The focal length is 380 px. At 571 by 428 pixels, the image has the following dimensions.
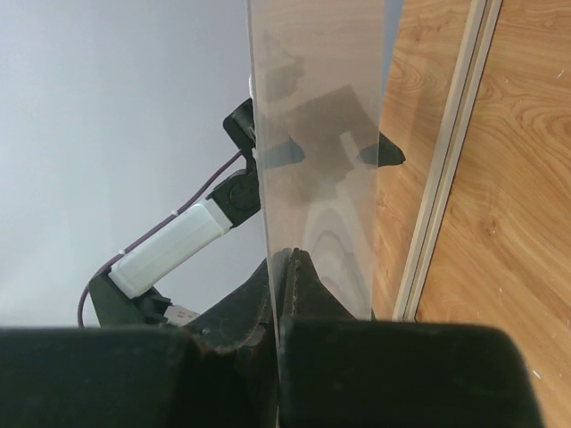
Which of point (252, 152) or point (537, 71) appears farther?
point (252, 152)

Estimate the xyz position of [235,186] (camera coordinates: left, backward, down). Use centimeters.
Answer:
(6.4, -50.6, -3.6)

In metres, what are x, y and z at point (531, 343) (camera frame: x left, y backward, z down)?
(-0.184, -0.277, 0.097)

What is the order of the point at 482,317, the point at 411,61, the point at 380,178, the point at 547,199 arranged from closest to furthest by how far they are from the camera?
1. the point at 547,199
2. the point at 482,317
3. the point at 411,61
4. the point at 380,178

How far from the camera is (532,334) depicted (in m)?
0.278

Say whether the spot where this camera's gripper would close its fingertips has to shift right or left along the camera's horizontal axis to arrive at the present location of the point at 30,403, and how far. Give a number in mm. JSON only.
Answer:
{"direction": "left", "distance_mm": 19}

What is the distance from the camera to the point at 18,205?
0.810m

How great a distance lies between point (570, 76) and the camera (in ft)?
0.852

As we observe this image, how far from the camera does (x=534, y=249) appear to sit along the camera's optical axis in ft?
0.925

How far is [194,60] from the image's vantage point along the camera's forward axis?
701 millimetres

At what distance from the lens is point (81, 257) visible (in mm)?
866

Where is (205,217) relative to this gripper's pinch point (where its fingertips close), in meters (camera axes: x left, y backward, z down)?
(0.106, -0.368, -0.013)

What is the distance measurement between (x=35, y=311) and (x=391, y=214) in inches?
33.80

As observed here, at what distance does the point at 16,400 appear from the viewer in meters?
0.030

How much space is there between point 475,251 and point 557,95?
0.153 meters

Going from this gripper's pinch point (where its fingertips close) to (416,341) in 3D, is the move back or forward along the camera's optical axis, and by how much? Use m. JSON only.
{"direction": "back", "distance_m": 0.118}

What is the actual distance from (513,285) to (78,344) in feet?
1.119

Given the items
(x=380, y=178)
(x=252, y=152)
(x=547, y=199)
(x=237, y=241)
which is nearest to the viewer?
(x=547, y=199)

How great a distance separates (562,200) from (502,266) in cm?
8.1

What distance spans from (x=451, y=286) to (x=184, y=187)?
0.575m

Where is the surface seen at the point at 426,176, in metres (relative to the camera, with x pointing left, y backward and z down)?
(-0.180, -0.482, -0.047)

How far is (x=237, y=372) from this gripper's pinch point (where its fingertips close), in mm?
100

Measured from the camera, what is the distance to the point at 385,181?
641mm

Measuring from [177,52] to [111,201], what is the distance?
33.7 centimetres

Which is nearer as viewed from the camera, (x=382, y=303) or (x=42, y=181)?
(x=382, y=303)

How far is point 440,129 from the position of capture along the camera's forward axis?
1.482 ft
